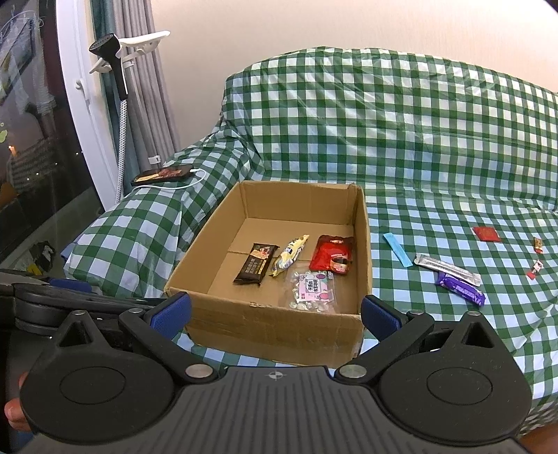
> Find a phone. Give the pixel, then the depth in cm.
(162,175), 58.4 centimeters
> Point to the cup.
cup not visible
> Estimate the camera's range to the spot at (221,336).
about 37.1 centimeters
